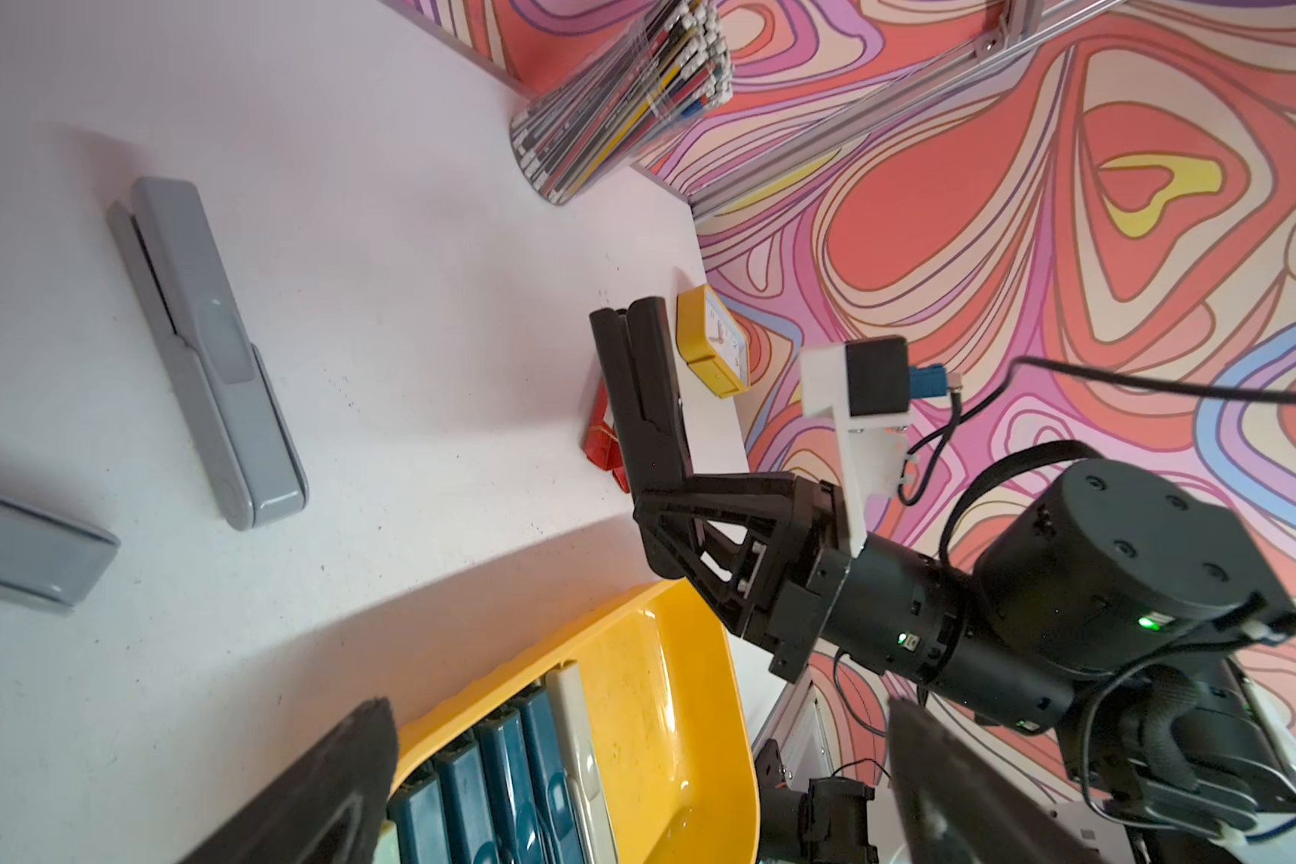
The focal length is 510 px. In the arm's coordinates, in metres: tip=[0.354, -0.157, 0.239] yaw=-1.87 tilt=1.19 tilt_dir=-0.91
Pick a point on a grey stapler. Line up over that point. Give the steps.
Grey stapler: pixel (166, 242)
Spot straight below the gripper: (197, 699)
Error right in the picture ≈ -0.065 m
Error up in the picture ≈ 0.163 m
Picture right, in the arm's axes = (cos(yaw), sin(yaw)) = (cos(-1.87), sin(-1.87)) = (-0.295, -0.956)
Picture up, in the arm's axes = (-sin(yaw), cos(yaw)) = (0.956, -0.295)
Move = error right × picture right + error up × picture up = -0.065 × (-0.295, -0.956) + 0.163 × (0.956, -0.295) = (0.175, 0.014) m
Target = tip + move = (0.354, -0.157) + (0.175, 0.014) = (0.529, -0.143) m
Distance to move = √(0.175² + 0.014²) = 0.176 m
Already lined up (within 0.02 m)? 0.176 ≥ 0.02, so no
